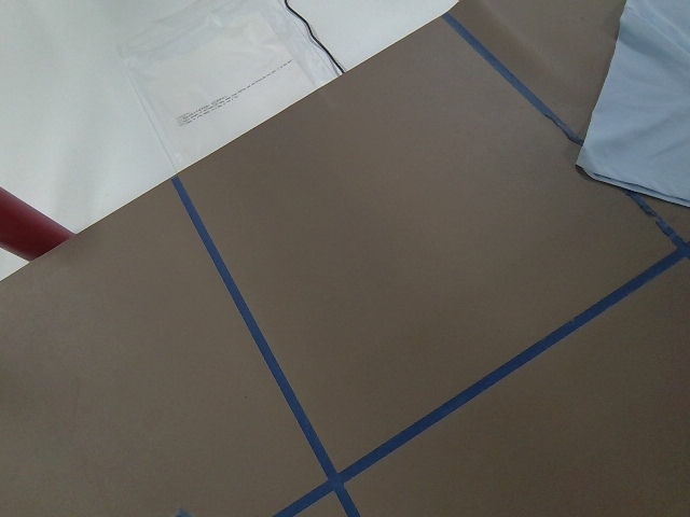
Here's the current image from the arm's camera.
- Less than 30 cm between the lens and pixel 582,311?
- No
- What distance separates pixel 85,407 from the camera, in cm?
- 52.6 cm
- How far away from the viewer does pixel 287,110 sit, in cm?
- 62.6 cm
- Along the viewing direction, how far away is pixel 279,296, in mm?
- 537 mm
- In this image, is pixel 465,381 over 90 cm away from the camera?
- No
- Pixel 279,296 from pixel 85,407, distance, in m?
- 0.234 m
